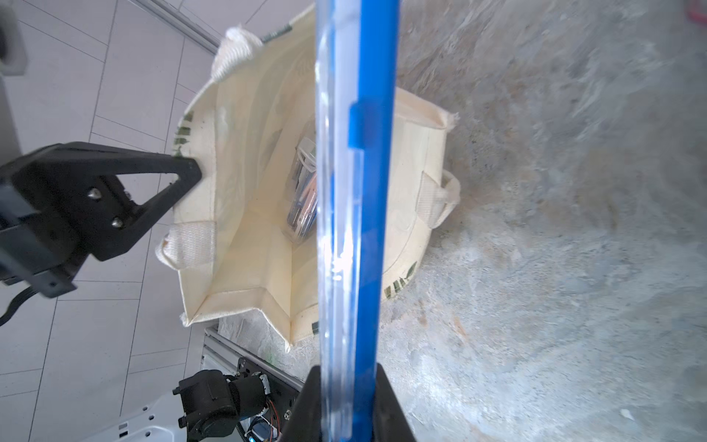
Estimate the real-world distance between the spot at pixel [509, 24] and the spot at pixel [175, 25]. Answer in millimetres. Digits only. -> 779
Which has more distance from the camera: the spot at pixel [340, 413] or the spot at pixel [421, 35]? -> spot at pixel [421, 35]
Is the spot at pixel [509, 24] located more distant from the camera compared to the spot at pixel [175, 25]? -> no
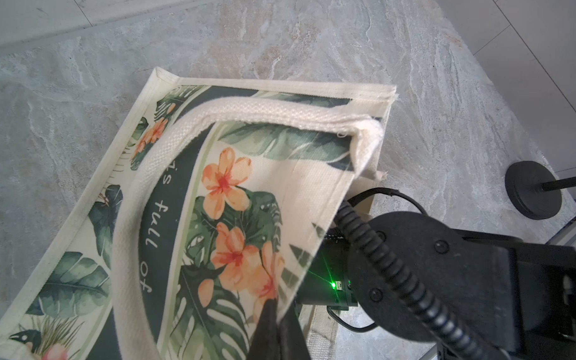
Estimate the real-world distance between the spot at pixel [415, 295] and the spot at pixel [509, 33]. Answer in millimetres. Digits only. -> 756
Which has more distance from the camera: the spot at pixel [415, 295] or the spot at pixel [475, 183]? -> spot at pixel [475, 183]
Is the spot at pixel [173, 327] located more distant from the camera compared to the spot at pixel [129, 56]? -> no
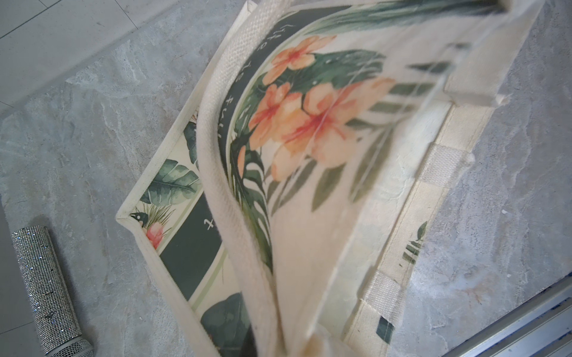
Estimate the real-world distance between the spot at pixel [461, 181] and the spot at pixel [103, 87]. Answer in millimetres. Digits only. -> 631
Which has more distance from the camera: the spot at pixel [461, 181] or the spot at pixel [103, 87]? -> spot at pixel [103, 87]
Is the spot at pixel [109, 223] located more distant from the camera compared to the spot at pixel [425, 327]? -> yes
